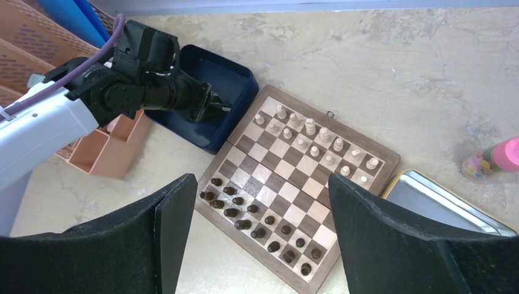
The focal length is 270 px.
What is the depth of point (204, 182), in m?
0.52
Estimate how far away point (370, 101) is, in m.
0.52
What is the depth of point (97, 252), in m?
0.06
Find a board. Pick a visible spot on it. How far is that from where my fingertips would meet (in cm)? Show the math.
Where the fingertips would meet: pixel (261, 178), depth ≈ 15.0 cm
Board: pixel (276, 176), depth ≈ 49.3 cm
Ahead = object depth − fingertip depth = 49.3 − 15.0 = 34.3 cm
Right of the fingertips ≈ 2.3 cm
Down from the fingertips ≈ 3.0 cm
Distance = √(ahead² + right² + down²) = √(34.3² + 2.3² + 3.0²) = 34.5 cm
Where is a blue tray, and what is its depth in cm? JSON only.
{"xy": [211, 68], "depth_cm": 61.1}
